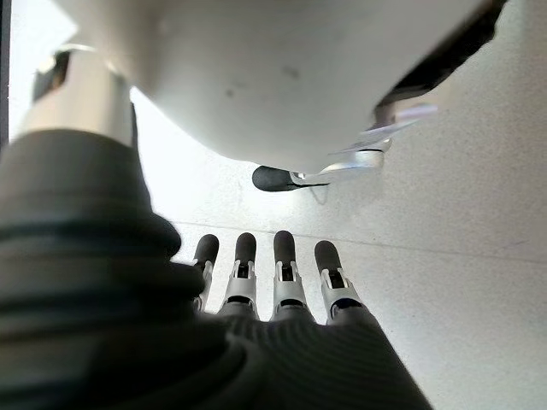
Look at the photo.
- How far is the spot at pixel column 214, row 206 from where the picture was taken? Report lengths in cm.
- Depth: 64.1 cm.
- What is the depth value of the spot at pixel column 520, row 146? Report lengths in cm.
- Looks like 53.3 cm.
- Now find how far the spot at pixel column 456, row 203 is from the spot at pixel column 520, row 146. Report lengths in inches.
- About 5.9 in, straight-line.
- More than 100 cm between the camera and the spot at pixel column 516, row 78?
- no
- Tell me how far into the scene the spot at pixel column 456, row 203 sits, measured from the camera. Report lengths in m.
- Roughly 0.584 m.
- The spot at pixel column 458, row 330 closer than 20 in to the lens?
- no
